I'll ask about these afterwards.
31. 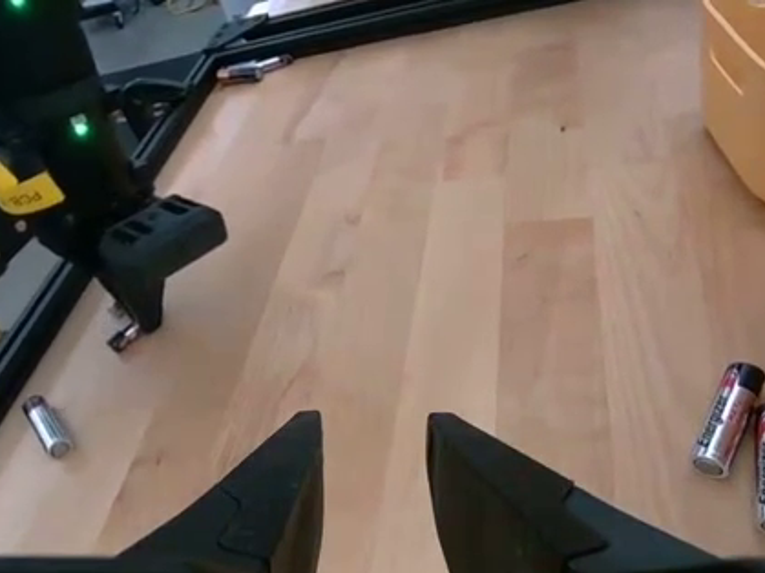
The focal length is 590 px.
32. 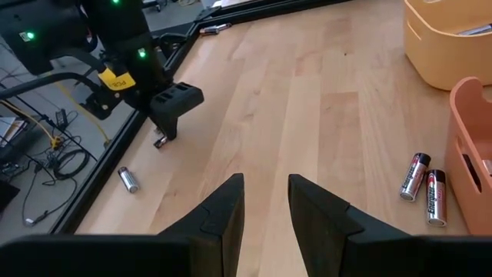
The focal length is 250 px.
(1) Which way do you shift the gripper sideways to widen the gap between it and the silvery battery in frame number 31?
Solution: left
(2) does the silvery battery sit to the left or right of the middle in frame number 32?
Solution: right
